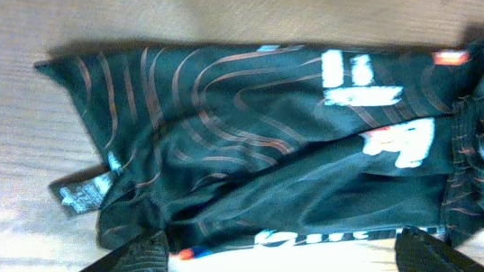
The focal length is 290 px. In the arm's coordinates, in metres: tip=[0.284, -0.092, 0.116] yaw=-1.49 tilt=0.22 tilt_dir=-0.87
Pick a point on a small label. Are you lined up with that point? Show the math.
Small label: at (77, 192)
Where the gripper would land: (252, 137)
Gap right in the picture ≈ -0.125 m
Gap up in the picture ≈ -0.042 m
Picture right, in the arm's axes = (cos(yaw), sin(yaw)) = (cos(-1.49), sin(-1.49)) = (0.081, -0.997)
Picture up, in the arm's axes = (-sin(yaw), cos(yaw)) = (0.997, 0.081)
Move = gap right · picture right + gap up · picture up = -0.125 · (0.081, -0.997) + (-0.042) · (0.997, 0.081) = (-0.052, 0.121) m
Target = tip + move = (0.284, -0.092) + (-0.052, 0.121) = (0.232, 0.029) m
Distance to move = √((-0.052)² + 0.121²) = 0.132 m
Lined up (within 0.02 m)? 0.132 ≥ 0.02, so no
